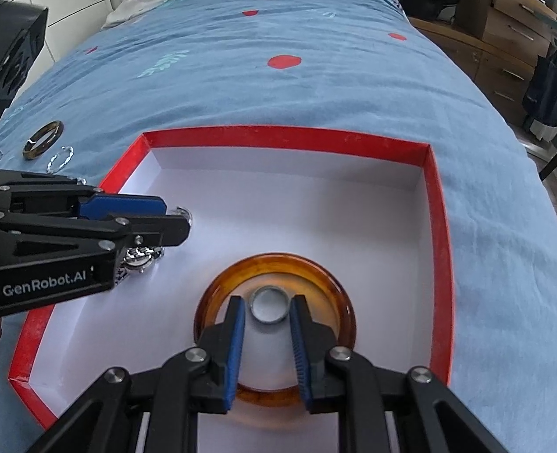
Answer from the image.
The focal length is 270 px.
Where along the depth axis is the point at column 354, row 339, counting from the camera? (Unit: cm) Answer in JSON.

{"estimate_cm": 10.8}

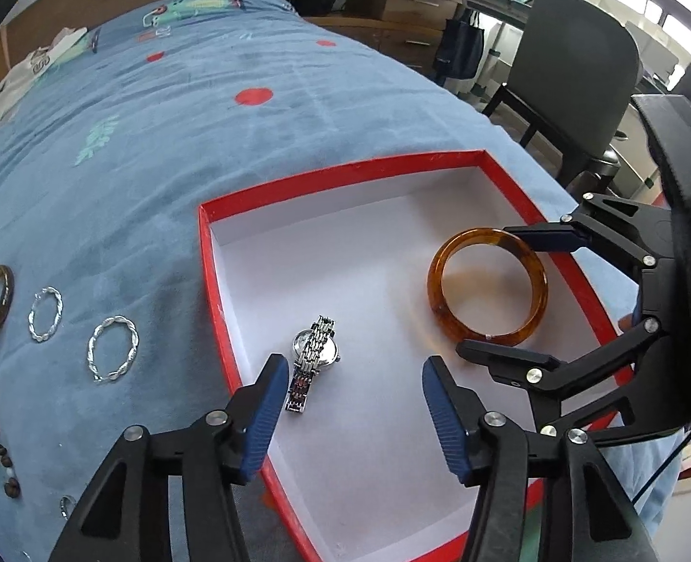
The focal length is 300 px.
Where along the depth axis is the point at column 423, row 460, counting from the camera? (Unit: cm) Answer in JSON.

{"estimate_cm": 12.4}

